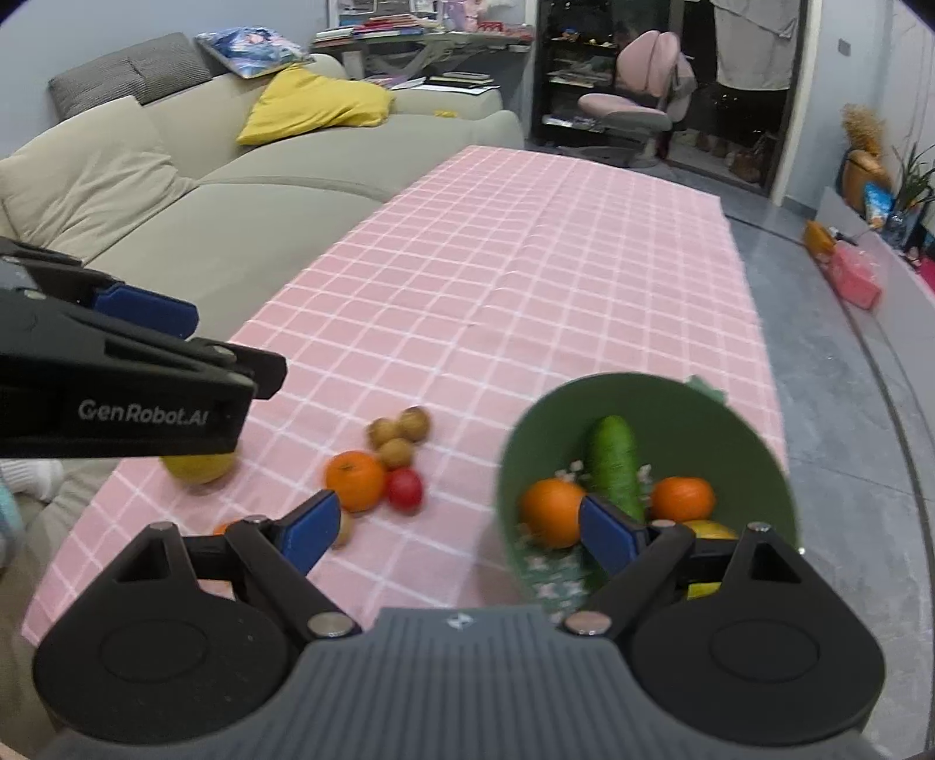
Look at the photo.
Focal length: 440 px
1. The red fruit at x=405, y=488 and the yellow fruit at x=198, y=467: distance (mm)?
159mm
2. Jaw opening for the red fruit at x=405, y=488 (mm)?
27mm
